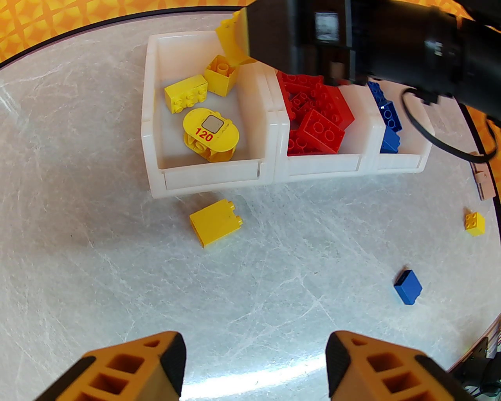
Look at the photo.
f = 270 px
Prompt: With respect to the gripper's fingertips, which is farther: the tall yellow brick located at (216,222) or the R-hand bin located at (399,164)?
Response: The R-hand bin.

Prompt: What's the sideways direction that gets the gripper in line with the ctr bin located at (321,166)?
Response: Right.

